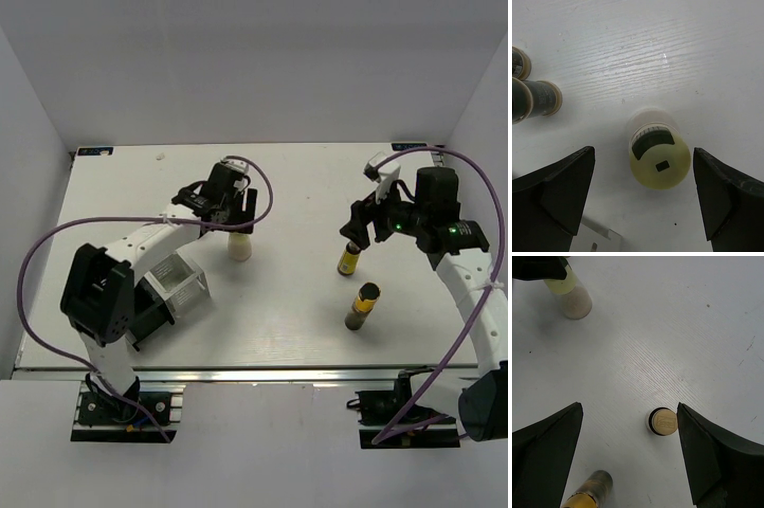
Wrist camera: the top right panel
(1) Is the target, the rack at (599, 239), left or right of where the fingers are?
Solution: left
